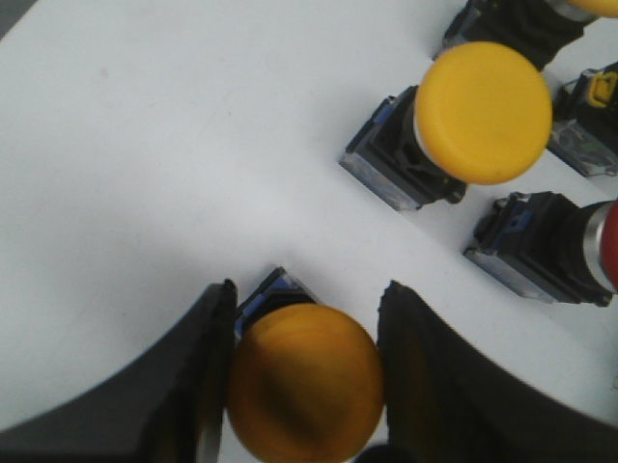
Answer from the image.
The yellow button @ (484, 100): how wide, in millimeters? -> 37 millimeters.
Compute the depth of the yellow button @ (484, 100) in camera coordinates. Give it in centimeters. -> 12 centimeters.
